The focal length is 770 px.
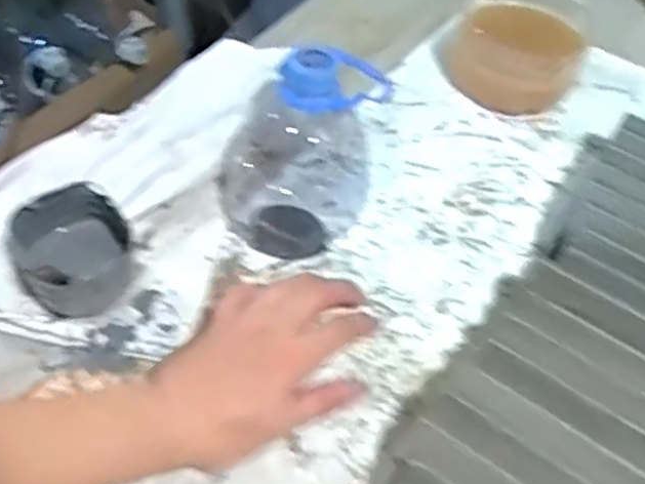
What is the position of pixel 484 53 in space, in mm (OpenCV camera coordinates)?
(130, -151, 618)

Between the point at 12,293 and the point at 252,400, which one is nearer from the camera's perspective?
the point at 252,400

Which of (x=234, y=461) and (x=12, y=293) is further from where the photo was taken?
(x=12, y=293)

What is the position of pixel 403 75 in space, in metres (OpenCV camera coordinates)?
(0.068, -0.140, 0.646)

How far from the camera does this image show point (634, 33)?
694 mm

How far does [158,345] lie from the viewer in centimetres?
47.1

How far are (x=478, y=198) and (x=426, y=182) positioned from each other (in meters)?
0.040

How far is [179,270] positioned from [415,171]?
0.632 ft

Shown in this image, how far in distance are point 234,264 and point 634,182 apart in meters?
0.274

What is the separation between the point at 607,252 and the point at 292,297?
19.8 cm

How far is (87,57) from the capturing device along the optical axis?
125.0 centimetres

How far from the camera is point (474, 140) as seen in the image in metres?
0.600

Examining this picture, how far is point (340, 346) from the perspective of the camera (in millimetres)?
460

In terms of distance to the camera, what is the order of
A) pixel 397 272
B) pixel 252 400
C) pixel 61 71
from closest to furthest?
pixel 252 400 < pixel 397 272 < pixel 61 71

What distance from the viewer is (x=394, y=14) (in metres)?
0.695

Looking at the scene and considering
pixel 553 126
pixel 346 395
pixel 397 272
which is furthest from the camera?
pixel 553 126

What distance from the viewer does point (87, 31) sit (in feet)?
4.230

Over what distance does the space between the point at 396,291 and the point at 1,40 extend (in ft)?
3.210

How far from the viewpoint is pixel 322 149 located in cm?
50.4

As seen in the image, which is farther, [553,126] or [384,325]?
[553,126]

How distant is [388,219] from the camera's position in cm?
54.5

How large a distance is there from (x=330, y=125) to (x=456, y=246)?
0.124 metres

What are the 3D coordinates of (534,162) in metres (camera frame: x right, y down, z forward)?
(0.161, -0.060, 0.588)
